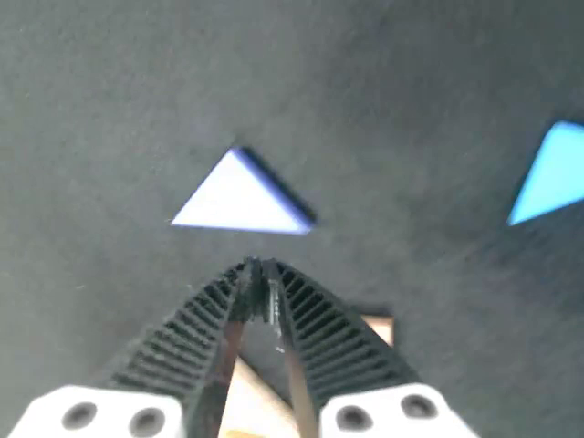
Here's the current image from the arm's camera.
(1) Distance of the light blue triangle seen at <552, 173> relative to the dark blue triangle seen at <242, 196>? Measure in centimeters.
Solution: 12.1
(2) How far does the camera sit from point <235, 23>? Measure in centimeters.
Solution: 17.5
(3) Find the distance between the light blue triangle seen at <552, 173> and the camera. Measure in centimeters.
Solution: 14.2
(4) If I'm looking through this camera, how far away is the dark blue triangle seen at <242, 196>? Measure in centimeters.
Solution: 19.0
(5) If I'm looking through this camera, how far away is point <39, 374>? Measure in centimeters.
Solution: 29.3
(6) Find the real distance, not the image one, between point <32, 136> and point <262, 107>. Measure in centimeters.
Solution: 14.4
